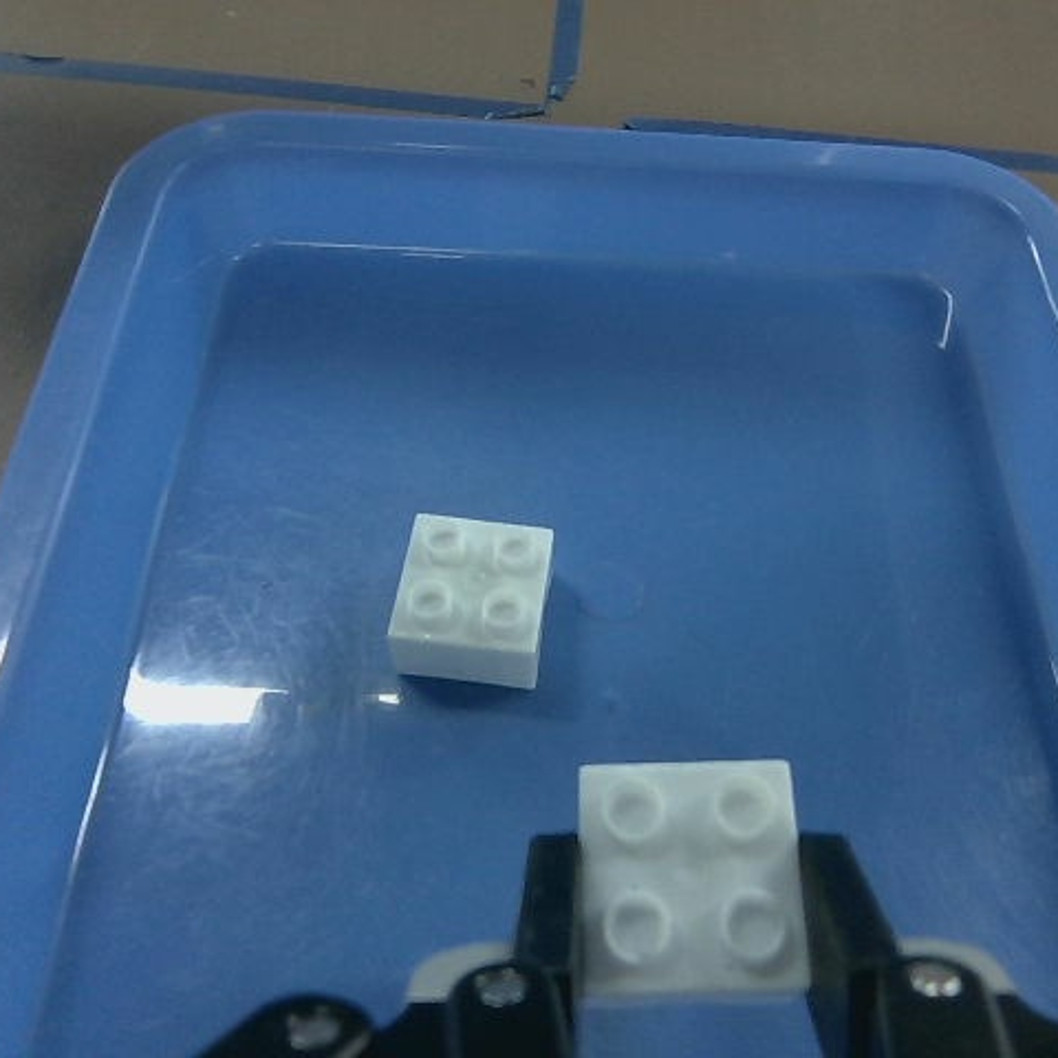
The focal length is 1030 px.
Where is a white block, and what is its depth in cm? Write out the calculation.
Position in the image: (468, 607)
Edges: (459, 680), (479, 520)
Size in pixels = sqrt((479 - 459)**2 + (680 - 520)**2) = 161 px
True size ~ 3.6 cm
Depth = focal length * true size / size in pixels = 1030 * 3.6 / 161 = 23.0 cm
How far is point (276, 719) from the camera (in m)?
0.228
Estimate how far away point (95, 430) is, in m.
0.237
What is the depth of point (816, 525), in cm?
26.7
